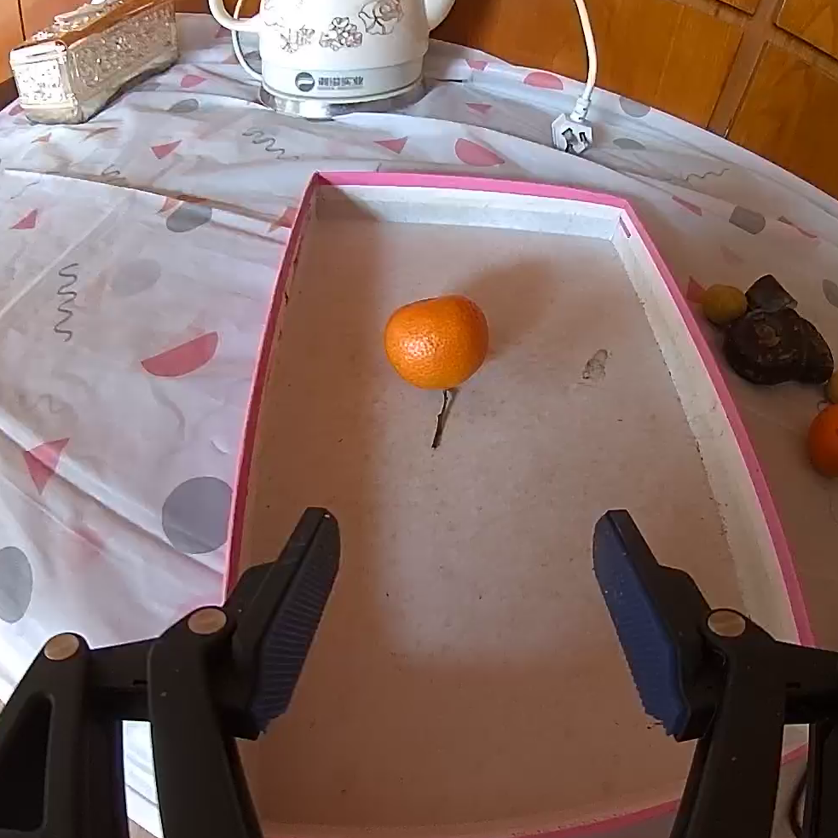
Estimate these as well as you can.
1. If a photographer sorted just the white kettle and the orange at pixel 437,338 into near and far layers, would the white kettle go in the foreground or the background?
the background
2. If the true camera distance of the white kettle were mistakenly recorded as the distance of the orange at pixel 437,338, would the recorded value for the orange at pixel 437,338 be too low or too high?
too high
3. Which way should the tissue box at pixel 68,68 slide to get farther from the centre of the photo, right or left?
left
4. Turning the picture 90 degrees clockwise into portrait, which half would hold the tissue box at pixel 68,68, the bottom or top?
top
